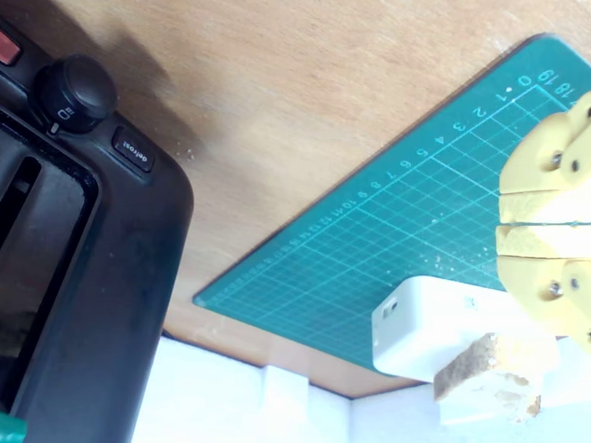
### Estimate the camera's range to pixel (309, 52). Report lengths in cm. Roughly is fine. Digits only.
28

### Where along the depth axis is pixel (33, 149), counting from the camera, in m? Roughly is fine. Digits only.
0.22

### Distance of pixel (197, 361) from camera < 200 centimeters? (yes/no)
yes

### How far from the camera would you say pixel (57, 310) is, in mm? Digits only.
211

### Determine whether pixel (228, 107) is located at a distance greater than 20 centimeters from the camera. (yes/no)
yes

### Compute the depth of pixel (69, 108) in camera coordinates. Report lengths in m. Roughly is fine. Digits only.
0.23

